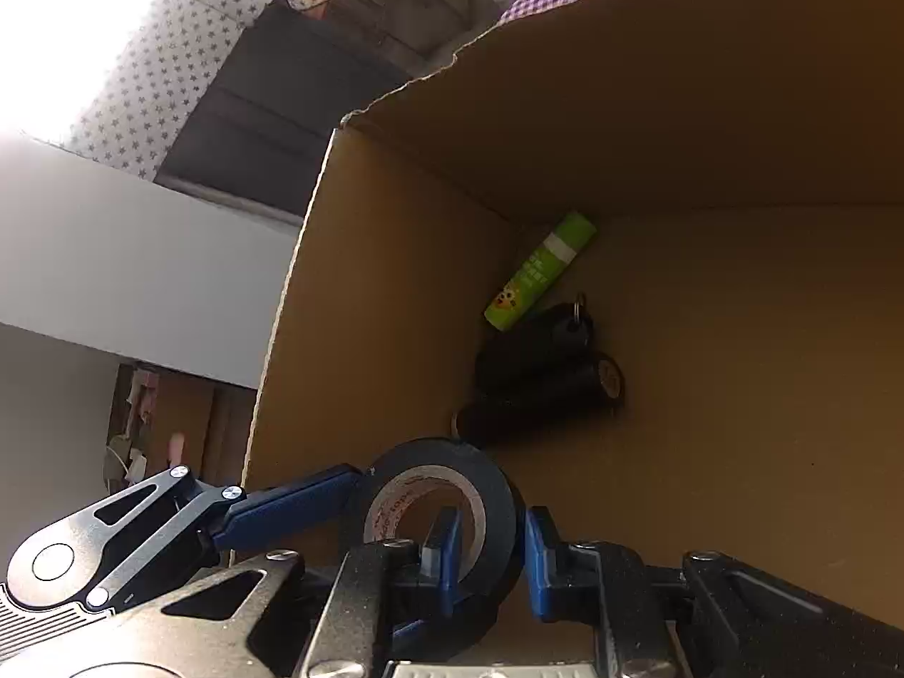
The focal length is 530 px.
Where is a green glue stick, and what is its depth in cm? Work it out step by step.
Position in the image: (541, 274)
Endpoints: (491, 326), (586, 218)
Apparent span = √((586 − 491)² + (326 − 218)²) = 144 px
True span ≈ 6.6 cm
Depth = focal length × true span / apparent span = 530 × 6.6 / 144 = 24.3 cm
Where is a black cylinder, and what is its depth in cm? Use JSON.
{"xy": [548, 398], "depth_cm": 21.1}
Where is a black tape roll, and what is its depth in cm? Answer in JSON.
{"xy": [501, 508], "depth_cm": 13.6}
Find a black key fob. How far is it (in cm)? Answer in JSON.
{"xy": [537, 341], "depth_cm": 22.4}
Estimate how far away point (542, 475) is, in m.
0.223
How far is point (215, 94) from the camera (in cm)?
74.2
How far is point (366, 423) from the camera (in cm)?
20.9
